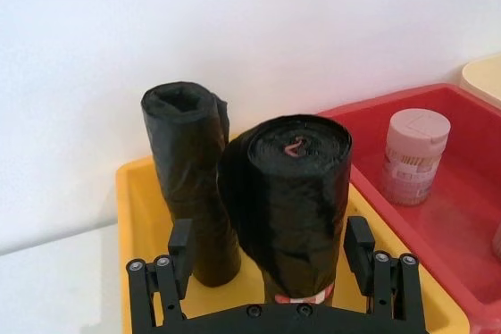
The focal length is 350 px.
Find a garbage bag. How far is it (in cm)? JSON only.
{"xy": [288, 199], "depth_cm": 14.5}
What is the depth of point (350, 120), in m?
0.37
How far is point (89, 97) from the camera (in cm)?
27.0
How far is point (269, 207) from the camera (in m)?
0.15
